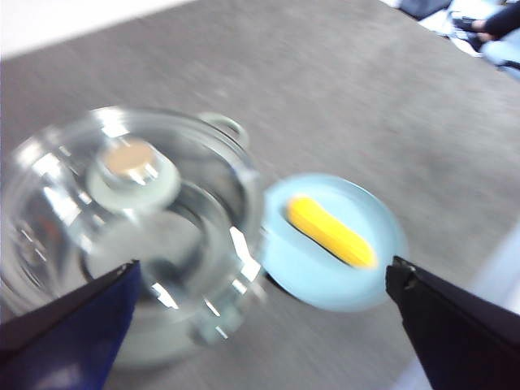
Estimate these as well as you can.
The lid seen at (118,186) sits 21.0 cm from the gripper's fingertips.
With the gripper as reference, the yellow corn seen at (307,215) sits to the right.
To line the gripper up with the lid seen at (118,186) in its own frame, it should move 12.0 cm to the left and 2.7 cm down.
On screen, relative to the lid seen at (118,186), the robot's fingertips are lower.
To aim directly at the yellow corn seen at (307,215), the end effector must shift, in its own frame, down.
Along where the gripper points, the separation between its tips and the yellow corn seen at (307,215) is 32.7 cm.
